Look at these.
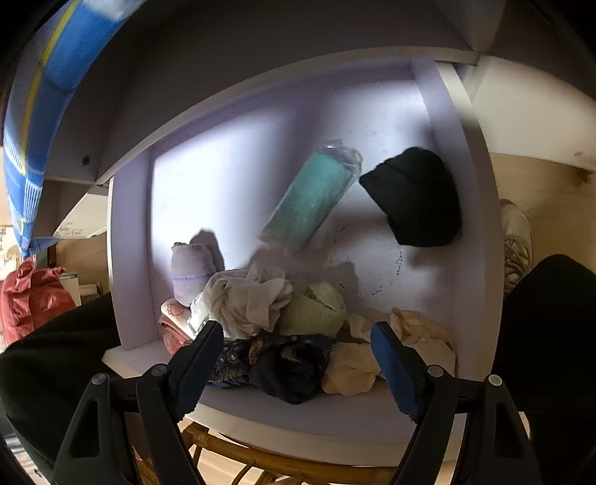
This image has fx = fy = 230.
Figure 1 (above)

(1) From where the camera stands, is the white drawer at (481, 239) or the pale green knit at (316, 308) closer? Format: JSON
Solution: {"answer": "white drawer"}
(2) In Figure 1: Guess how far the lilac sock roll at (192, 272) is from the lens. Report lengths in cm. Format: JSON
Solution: {"answer_cm": 27.4}
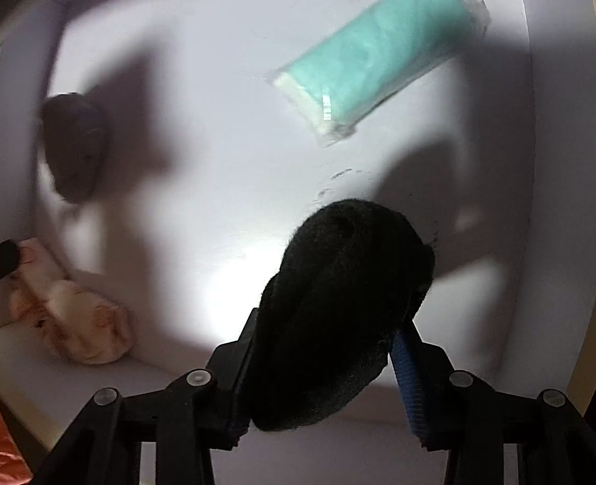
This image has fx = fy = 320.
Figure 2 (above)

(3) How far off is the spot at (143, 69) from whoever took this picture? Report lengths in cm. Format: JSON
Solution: {"answer_cm": 23.8}
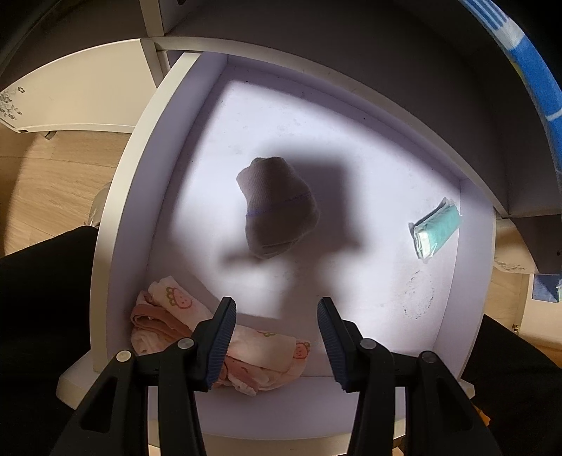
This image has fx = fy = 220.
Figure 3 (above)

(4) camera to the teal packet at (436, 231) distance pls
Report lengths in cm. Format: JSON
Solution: {"answer_cm": 21.3}
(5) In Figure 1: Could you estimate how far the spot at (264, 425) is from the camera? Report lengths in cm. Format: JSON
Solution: {"answer_cm": 15.5}
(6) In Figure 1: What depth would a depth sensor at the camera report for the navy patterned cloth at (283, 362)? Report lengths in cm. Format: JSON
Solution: {"answer_cm": 18.8}
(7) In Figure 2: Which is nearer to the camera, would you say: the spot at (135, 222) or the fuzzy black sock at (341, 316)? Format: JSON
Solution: {"answer": "fuzzy black sock at (341, 316)"}
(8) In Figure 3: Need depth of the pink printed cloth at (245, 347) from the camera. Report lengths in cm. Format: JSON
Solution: {"answer_cm": 17.0}
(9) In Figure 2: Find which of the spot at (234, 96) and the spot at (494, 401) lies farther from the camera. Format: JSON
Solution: {"answer": "spot at (234, 96)"}
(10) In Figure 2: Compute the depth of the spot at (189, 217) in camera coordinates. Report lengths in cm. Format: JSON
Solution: {"answer_cm": 24.3}
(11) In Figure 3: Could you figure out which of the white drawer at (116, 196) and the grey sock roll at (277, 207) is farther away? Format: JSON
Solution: {"answer": "grey sock roll"}
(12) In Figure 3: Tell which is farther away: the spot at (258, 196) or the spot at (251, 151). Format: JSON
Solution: {"answer": "spot at (251, 151)"}
